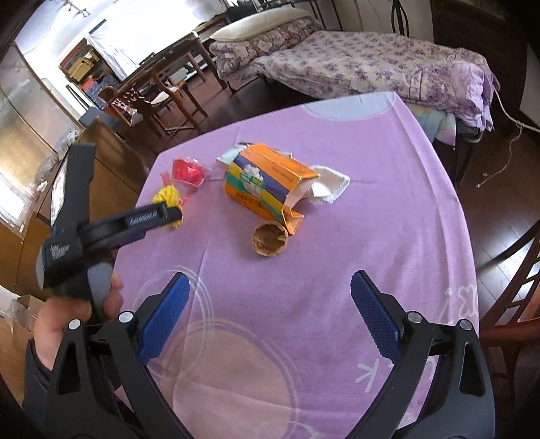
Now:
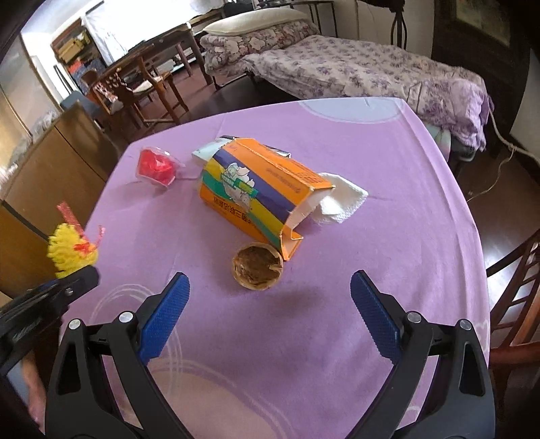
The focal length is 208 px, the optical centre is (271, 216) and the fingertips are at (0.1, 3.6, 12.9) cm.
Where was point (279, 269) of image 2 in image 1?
[285, 239]
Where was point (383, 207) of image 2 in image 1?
[370, 189]
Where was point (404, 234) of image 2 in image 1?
[388, 210]
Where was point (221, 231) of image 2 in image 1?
[243, 216]
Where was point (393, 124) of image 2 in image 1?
[383, 117]
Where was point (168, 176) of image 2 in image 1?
[198, 178]
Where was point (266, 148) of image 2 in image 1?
[273, 150]
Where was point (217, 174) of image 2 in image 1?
[237, 174]
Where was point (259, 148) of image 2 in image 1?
[267, 151]
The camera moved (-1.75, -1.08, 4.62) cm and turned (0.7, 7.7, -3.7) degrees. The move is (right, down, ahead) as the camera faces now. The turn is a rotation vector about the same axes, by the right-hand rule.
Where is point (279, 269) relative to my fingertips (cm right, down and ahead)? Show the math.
Match in image 1: (285, 239)
Lens distortion: small
With the camera's turn undone = (285, 239) rotated by (-0.7, -7.7, 3.7) degrees = (255, 242)
Disparity in y = 242 - 269 = -27 px
Pixels from centre = 242 - 216 = 26 px
Depth = (focal length · move down - pixels from centre · move ahead) / disparity = (208 · (-1.08) - 26 · 4.62) / (-27) = (-224.64 - 120.12) / (-27) = -344.76 / (-27) = 12.8 cm
Right of the camera = (x - centre x) · depth / focal length = (279 - 271) · 12.8 / 208 = 0.5 cm
Down from the camera = (y - centre y) · depth / focal length = (269 - 216) · 12.8 / 208 = 3.3 cm
From the fingertips = (right, down, depth) - fingertips = (0.5, 3.3, 12.8) - (0.1, 3.6, 12.9) = (0.4, -0.3, -0.1) cm
Between the fingers? yes
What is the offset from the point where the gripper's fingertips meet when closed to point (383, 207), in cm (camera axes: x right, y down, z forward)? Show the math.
Match in image 1: (370, 189)
Lens distortion: noticeable, but triangulation still works here
With the camera's turn undone = (370, 189) rotated by (-0.7, -7.7, 3.7) degrees = (339, 198)
Disparity in x = 339 - 383 = -44 px
Pixels from centre = 339 - 271 = 68 px
Depth = (focal length · move right - pixels from centre · move ahead) / disparity = (208 · (-1.75) - 68 · 4.62) / (-44) = (-364 - 314.16) / (-44) = -678.16 / (-44) = 15.4 cm
Right of the camera ≈ 9.3 cm
Down from the camera ≈ -0.7 cm
From the fingertips = (right, down, depth) - fingertips = (9.3, -0.7, 15.4) - (0.1, 3.6, 12.9) = (9.2, -4.3, 2.5) cm
Between the fingers? no
